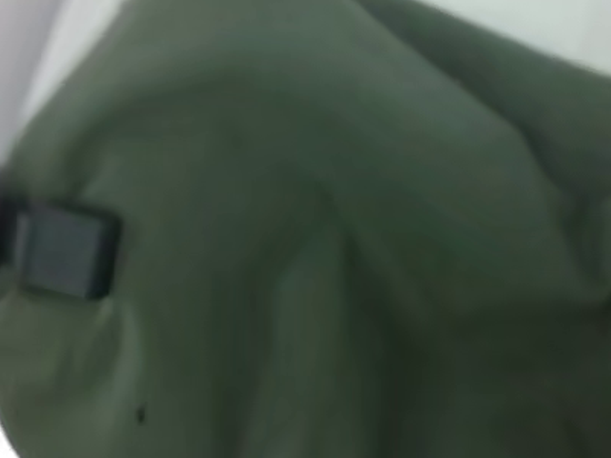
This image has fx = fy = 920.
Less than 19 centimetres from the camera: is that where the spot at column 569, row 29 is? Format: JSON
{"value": false}
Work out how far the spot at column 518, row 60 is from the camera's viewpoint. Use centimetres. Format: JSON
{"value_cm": 27.6}
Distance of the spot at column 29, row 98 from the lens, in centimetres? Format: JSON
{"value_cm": 63.9}
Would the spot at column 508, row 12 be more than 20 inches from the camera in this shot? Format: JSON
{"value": false}
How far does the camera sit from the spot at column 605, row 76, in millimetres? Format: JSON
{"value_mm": 258}
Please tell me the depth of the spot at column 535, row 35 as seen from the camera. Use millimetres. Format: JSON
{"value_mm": 291}
